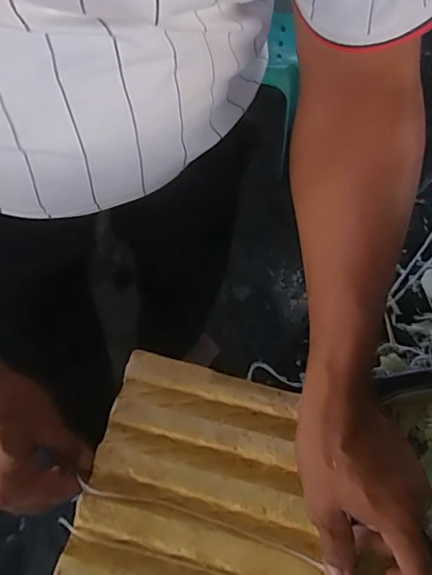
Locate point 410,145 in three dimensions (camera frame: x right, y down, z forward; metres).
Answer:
(0.138, -0.102, 0.335)

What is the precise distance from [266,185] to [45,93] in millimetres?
1252

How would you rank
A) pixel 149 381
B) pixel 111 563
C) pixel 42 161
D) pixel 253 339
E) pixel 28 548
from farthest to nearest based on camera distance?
pixel 253 339
pixel 28 548
pixel 149 381
pixel 111 563
pixel 42 161

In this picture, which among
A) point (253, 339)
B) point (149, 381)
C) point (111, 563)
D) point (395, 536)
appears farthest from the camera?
point (253, 339)

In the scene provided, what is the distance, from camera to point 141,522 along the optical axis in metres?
0.435

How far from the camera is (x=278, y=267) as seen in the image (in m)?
1.433

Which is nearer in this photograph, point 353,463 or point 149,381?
point 353,463

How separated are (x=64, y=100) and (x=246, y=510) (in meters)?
0.351

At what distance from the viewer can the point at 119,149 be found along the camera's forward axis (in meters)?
0.296

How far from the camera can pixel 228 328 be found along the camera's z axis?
1361 mm

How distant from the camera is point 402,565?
0.379 metres

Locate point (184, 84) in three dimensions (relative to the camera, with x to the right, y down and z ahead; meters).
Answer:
(-0.020, -0.127, 0.285)

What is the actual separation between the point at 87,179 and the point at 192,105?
0.281 feet

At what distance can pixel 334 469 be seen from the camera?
0.372 metres

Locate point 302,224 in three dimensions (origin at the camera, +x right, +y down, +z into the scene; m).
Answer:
(0.069, -0.053, 0.386)

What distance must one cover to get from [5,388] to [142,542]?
0.161m

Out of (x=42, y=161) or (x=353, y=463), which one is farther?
(x=353, y=463)

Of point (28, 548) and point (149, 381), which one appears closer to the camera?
point (149, 381)

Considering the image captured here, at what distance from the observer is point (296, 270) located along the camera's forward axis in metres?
1.430

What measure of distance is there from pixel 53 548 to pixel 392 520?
0.946 metres

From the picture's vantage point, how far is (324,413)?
38.1 centimetres

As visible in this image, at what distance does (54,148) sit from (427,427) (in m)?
0.419

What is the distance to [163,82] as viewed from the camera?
27.1 cm
